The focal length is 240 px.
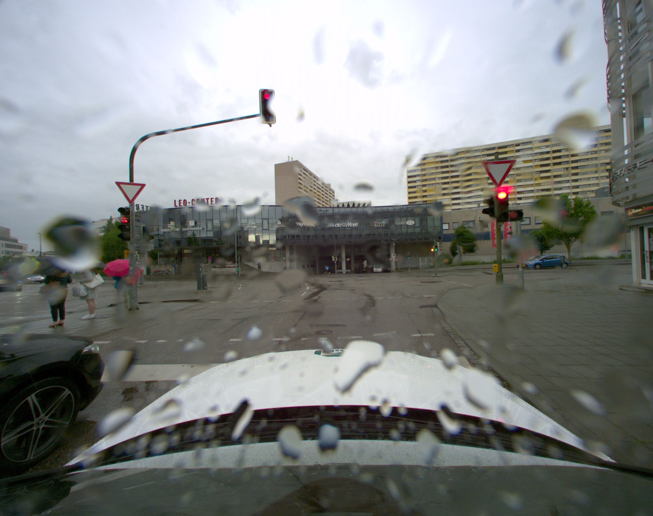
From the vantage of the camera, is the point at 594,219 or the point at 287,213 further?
the point at 287,213

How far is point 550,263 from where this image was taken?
84.3 ft

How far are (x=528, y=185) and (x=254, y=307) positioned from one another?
8495 mm

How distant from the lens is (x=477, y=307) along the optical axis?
688 centimetres

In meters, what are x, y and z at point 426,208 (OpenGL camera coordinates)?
(18.05, 8.90, -46.29)

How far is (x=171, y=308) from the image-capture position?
8.26m

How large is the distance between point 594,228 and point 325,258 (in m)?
50.7

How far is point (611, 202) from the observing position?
10513mm

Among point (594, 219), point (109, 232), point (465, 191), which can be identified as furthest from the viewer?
point (109, 232)

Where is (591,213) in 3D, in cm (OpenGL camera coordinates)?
(3198, 525, -3005)

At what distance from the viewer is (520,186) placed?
20.3ft

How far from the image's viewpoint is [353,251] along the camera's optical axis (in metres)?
57.7

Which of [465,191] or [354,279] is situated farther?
[354,279]

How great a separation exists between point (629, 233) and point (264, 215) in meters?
41.8

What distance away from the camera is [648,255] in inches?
341

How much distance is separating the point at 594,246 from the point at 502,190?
189 ft

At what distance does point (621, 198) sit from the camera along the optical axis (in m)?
10.8

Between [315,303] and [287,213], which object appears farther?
[287,213]

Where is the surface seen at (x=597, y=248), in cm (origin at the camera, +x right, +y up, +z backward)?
(4792, 145, -4389)

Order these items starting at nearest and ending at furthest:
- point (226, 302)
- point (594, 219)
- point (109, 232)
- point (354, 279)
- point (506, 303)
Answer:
point (506, 303), point (226, 302), point (354, 279), point (594, 219), point (109, 232)

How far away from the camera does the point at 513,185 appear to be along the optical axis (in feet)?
20.3

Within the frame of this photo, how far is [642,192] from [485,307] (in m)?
7.93

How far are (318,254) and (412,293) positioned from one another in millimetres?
50610
